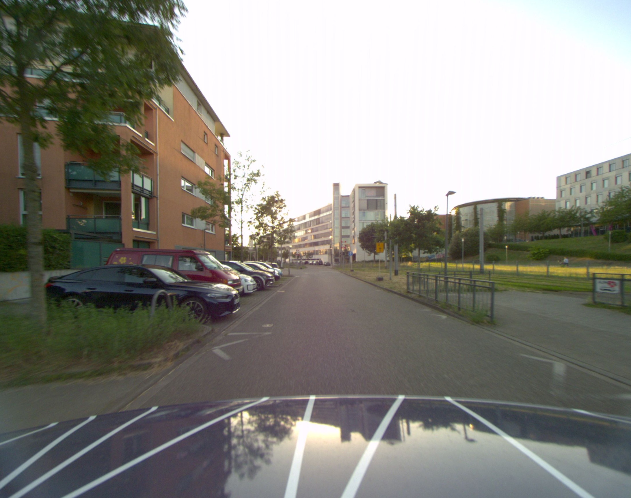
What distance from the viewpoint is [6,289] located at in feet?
28.1

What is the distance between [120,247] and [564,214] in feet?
301

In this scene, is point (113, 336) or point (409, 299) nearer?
point (113, 336)

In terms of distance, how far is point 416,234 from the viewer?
1555 centimetres

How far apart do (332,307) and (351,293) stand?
4376 millimetres

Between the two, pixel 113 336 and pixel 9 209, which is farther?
pixel 9 209

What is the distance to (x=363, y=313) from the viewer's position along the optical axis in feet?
27.5

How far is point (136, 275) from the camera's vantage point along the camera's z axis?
641 centimetres

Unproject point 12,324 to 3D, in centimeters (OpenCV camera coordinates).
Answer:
(-548, 137, 462)

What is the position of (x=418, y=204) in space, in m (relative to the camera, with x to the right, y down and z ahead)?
(5.99, -2.56, 15.63)

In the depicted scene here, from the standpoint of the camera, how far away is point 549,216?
71707 millimetres

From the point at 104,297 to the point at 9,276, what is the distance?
583 cm

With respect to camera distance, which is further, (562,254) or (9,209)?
(562,254)

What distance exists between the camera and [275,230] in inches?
1088

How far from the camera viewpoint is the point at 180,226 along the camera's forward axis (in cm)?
2000

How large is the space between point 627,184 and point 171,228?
92.0 meters

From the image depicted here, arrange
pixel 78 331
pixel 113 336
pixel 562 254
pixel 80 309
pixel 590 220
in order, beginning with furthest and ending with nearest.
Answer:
pixel 590 220 > pixel 562 254 > pixel 80 309 > pixel 78 331 > pixel 113 336

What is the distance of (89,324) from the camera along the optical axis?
15.0ft

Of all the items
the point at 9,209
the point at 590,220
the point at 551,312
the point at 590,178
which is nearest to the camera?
the point at 551,312

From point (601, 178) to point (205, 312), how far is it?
107 meters

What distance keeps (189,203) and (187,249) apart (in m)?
3.71

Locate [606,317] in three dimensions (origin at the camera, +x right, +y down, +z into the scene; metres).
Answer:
(7.61, 1.81, 6.86)

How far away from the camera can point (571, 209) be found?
223ft
